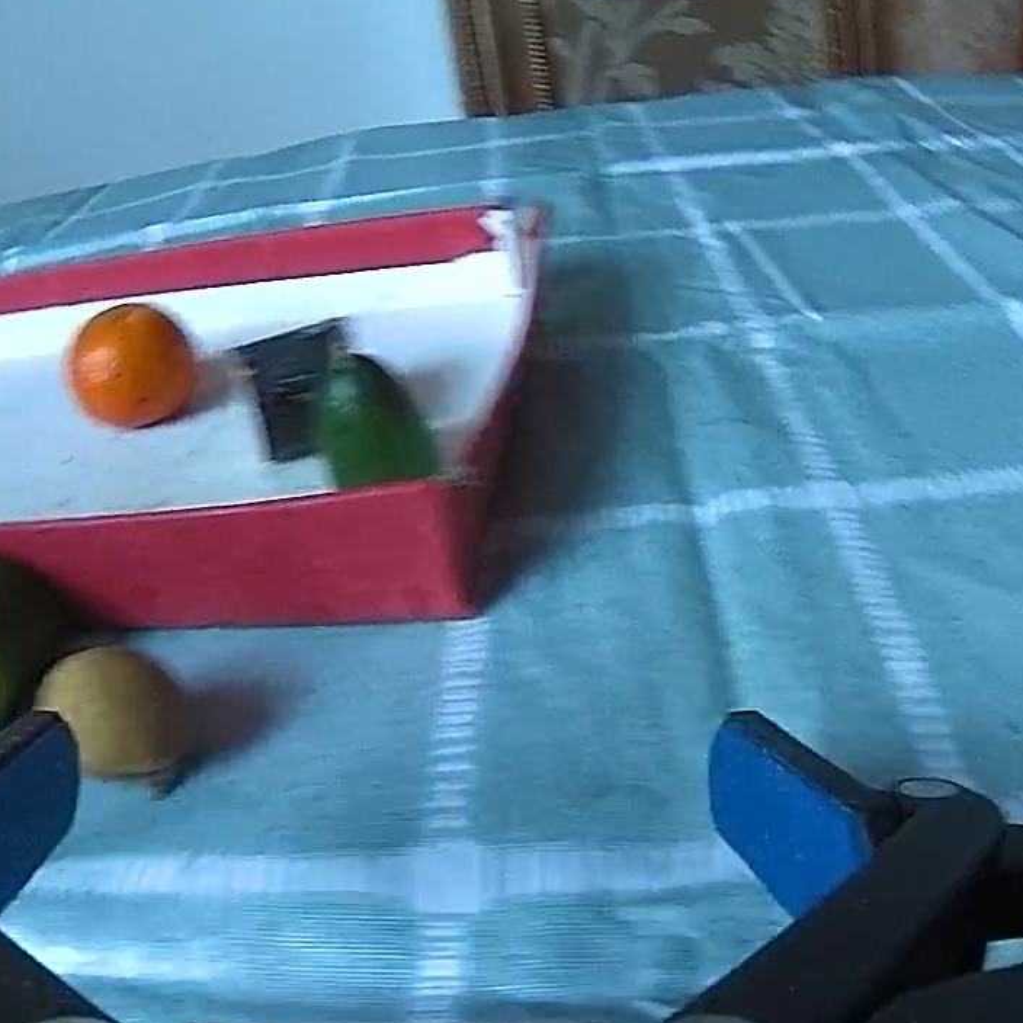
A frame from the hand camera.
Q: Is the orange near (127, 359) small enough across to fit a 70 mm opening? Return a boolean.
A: True
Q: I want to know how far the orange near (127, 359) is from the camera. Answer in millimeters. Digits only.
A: 330
